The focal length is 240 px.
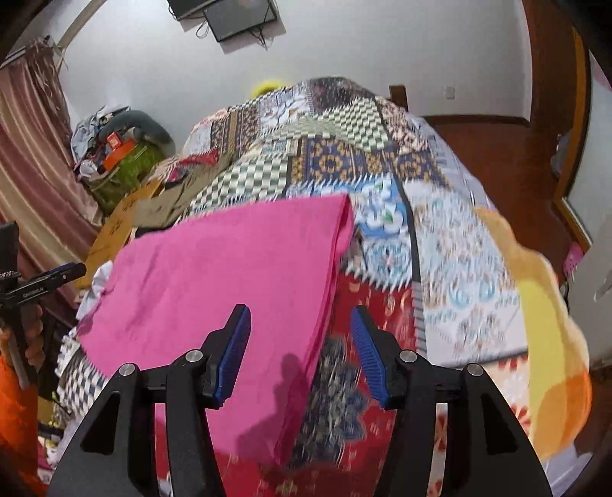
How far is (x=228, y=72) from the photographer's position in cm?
114.5

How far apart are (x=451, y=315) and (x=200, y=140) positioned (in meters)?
0.867

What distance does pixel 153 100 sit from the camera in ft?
4.036

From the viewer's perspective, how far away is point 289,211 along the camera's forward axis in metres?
0.270

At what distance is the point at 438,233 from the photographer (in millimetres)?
240

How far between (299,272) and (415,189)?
8.04 inches

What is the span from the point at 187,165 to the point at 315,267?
0.668m

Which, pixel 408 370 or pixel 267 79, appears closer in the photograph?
pixel 408 370

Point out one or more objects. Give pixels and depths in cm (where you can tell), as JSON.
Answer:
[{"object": "pink pants", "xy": [229, 287], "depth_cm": 21.7}, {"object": "yellow-orange cushion", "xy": [547, 324]}]

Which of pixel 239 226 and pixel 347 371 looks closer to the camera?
pixel 347 371

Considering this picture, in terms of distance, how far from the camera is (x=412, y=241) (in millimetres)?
258

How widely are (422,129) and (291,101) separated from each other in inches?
16.99

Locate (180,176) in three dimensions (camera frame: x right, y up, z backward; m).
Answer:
(-0.378, 0.247, -0.664)

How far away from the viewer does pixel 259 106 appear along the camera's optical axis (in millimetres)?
719

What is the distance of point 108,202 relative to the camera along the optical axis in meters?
1.410

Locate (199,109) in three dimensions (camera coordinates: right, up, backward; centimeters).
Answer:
(-70.7, 101.9, -134.6)

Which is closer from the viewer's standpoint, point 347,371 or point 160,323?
point 347,371

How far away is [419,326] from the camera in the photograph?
0.194 metres
